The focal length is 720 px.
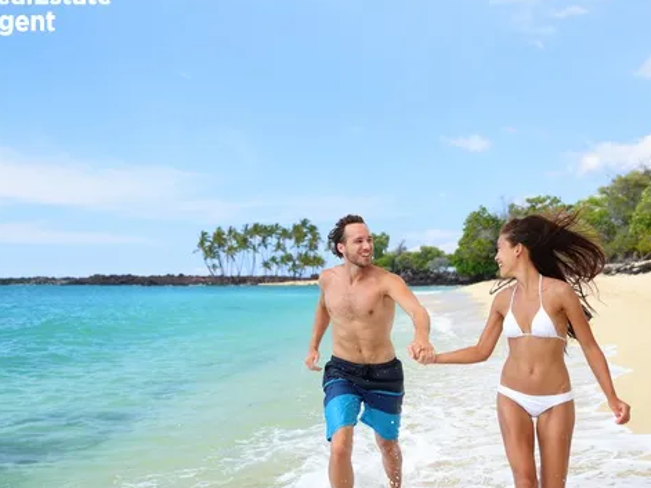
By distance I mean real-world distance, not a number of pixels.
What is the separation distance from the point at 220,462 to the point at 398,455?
2770 mm

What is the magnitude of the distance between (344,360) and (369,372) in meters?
0.21

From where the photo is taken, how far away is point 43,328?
34726 millimetres

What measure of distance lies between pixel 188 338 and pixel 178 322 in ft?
33.7

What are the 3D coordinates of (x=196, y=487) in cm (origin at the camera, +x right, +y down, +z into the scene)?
(-120, 228, 672)

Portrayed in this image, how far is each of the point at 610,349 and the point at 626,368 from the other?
2728 mm

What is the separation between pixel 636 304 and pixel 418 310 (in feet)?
64.8

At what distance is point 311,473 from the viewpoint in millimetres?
6867

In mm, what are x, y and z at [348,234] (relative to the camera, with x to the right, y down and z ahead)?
(171, -70, 5194)

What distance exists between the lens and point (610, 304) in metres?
24.5

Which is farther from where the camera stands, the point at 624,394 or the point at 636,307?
the point at 636,307

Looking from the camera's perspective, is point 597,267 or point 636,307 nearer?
point 597,267

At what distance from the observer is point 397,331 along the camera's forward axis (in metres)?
23.0

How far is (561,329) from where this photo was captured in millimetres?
4025

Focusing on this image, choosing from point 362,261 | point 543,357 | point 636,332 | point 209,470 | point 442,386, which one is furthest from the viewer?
point 636,332

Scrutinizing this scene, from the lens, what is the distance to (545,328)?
398 centimetres

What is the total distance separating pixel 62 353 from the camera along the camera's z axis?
2282 cm

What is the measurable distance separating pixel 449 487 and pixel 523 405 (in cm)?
224

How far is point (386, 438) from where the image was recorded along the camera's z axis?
211 inches

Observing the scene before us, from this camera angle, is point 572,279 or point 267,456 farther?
point 267,456

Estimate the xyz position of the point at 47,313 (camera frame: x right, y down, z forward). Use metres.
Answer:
(-20.11, 5.01, 52.06)

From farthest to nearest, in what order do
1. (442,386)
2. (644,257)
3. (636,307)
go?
1. (644,257)
2. (636,307)
3. (442,386)

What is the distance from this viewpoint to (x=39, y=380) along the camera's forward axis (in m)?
16.3
